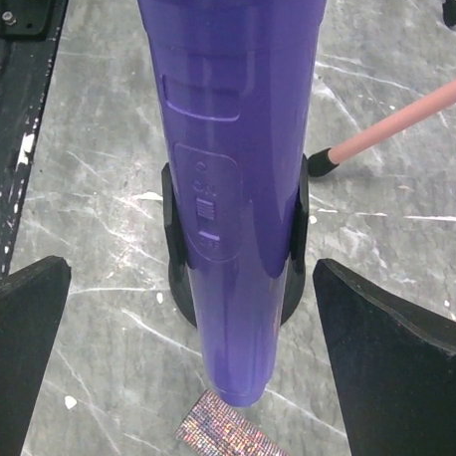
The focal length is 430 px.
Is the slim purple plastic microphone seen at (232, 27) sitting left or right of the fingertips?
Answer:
Right
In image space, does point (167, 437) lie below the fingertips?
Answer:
Yes
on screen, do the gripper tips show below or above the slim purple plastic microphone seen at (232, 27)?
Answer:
Below
